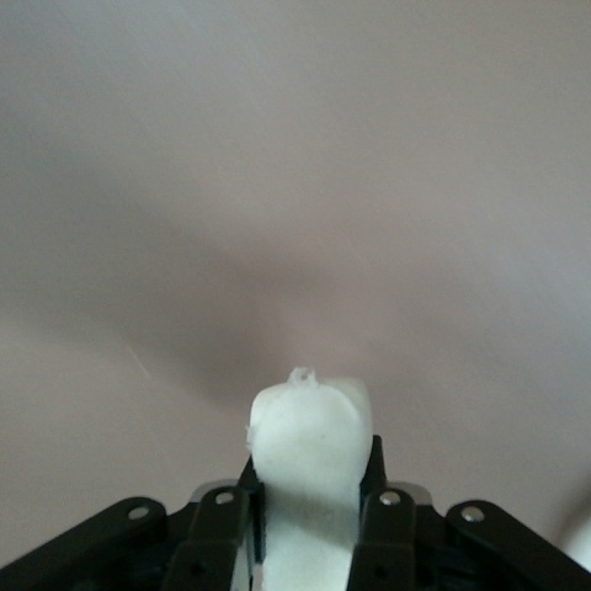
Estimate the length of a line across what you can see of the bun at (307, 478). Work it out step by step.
Actual span ≈ 2.9 cm
Opposite edges: (257, 478), (362, 478)
Span in pixels = 362 - 257 = 105 px
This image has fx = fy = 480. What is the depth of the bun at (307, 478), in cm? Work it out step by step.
Depth = focal length · actual span / span in pixels = 480 · 2.9 / 105 = 13.3 cm
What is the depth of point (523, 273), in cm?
20.4
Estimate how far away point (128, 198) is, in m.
0.190
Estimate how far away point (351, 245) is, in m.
0.198
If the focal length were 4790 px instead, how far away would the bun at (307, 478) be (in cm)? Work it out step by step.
Depth = focal length · actual span / span in pixels = 4790 · 2.9 / 105 = 132.3 cm
